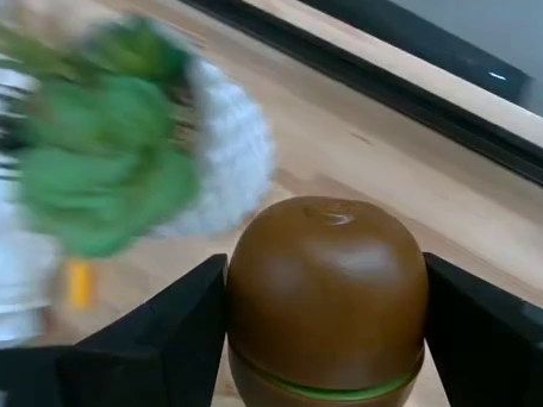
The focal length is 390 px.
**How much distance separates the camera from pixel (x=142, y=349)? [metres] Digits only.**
0.060

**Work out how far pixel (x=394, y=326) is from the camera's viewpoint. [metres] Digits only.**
0.080

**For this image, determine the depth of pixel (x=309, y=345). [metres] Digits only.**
0.079

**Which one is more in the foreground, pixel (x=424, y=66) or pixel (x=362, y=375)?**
pixel (x=362, y=375)

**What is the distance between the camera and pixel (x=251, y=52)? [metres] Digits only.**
0.334

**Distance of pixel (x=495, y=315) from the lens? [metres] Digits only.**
0.067

